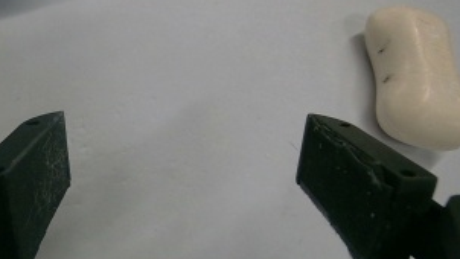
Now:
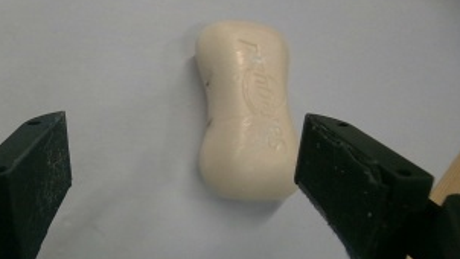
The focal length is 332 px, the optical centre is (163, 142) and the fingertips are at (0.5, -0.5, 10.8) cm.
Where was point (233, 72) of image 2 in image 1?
[414, 39]
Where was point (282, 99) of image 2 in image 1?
[453, 66]
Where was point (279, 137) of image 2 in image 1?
[457, 93]
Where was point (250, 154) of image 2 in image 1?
[436, 101]
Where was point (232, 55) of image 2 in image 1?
[411, 27]
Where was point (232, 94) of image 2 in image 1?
[413, 55]
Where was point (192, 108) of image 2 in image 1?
[361, 71]
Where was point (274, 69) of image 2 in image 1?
[446, 44]
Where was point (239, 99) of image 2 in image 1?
[422, 59]
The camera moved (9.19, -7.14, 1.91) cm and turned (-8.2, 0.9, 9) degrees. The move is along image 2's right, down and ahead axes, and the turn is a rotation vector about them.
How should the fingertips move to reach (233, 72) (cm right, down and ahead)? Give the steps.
Match in image 1: (414, 39)
Lens distortion: small
Without the rotation = (414, 39) rotated by (8.2, -0.9, -9) degrees = (398, -55)
Parallax in x = 398 - 233 = 165 px
Pixels from centre = 398 - 163 = 235 px
Depth = (focal length × move right - pixels from centre × move ahead) / parallax = (332 × 9.19 - 235 × 1.91) / 165 = (3051.08 - 448.85) / 165 = 2602.23 / 165 = 15.8 cm
Right of the camera = (x - centre x) × depth / focal length = (233 - 163) × 15.8 / 332 = 3.3 cm
Down from the camera = (y - centre y) × depth / focal length = (72 - 142) × 15.8 / 332 = -3.3 cm
From the fingertips = (right, down, depth) - fingertips = (3.3, -3.3, 15.8) - (0.5, -0.5, 10.8) = (2.8, -2.8, 5.0) cm
If I closed now, would that point be between the fingertips? no
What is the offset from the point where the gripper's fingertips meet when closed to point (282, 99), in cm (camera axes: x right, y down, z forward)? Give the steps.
Match in image 1: (453, 66)
Lens distortion: small
Without the rotation = (453, 66) rotated by (8.2, -0.9, -9) degrees = (440, -31)
Parallax in x = 440 - 282 = 158 px
Pixels from centre = 440 - 163 = 277 px
Depth = (focal length × move right - pixels from centre × move ahead) / parallax = (332 × 9.19 - 277 × 1.91) / 158 = (3051.08 - 529.07) / 158 = 2522.01 / 158 = 16.0 cm
Right of the camera = (x - centre x) × depth / focal length = (282 - 163) × 16.0 / 332 = 5.7 cm
Down from the camera = (y - centre y) × depth / focal length = (99 - 142) × 16.0 / 332 = -2.1 cm
From the fingertips = (right, down, depth) - fingertips = (5.7, -2.1, 16.0) - (0.5, -0.5, 10.8) = (5.2, -1.6, 5.2) cm
If I closed now, would that point be between the fingertips? no
